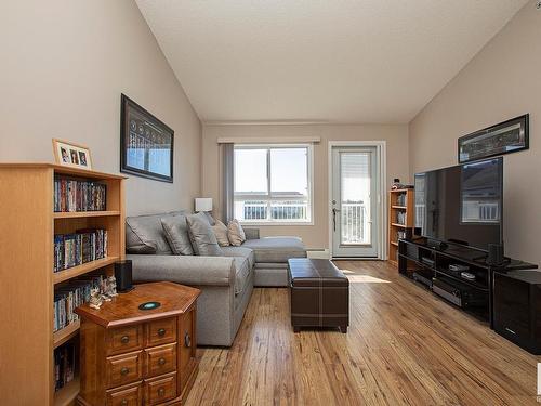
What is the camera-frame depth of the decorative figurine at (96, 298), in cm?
140.2
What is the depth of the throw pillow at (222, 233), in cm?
362.5
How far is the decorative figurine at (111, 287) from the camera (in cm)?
153.0
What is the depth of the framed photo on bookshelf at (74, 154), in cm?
160.6
